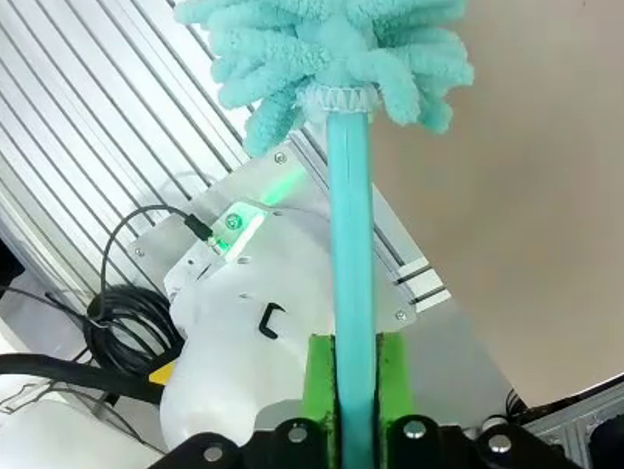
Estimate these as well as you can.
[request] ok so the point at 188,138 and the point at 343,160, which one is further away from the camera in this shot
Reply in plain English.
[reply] Of the pair the point at 188,138 and the point at 343,160, the one farther out is the point at 188,138.
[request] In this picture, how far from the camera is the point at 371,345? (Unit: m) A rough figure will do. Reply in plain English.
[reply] The point at 371,345 sits 0.12 meters from the camera.
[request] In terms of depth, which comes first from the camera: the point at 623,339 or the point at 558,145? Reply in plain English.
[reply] Checking the point at 623,339 against the point at 558,145, the one with less depth is the point at 558,145.
